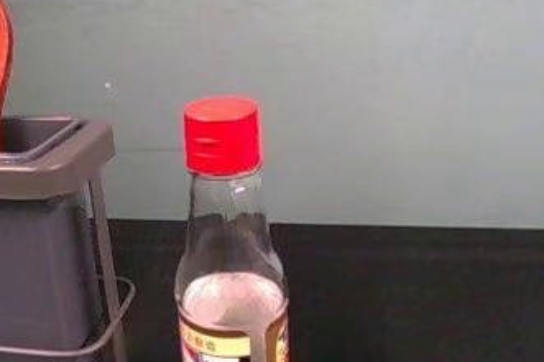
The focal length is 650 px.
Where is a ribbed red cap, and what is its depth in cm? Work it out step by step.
Location: (221, 135)
Edge pixels: (185, 138), (260, 135)
Apparent size = sqrt((260 - 185)^2 + (138 - 135)^2) = 75 px
Physical size: about 2.8 cm
Distance = focal length * physical size / apparent size = 650 * 2.8 / 75 = 24.3 cm
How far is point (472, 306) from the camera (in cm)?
40.3
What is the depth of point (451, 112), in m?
0.757
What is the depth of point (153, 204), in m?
0.891
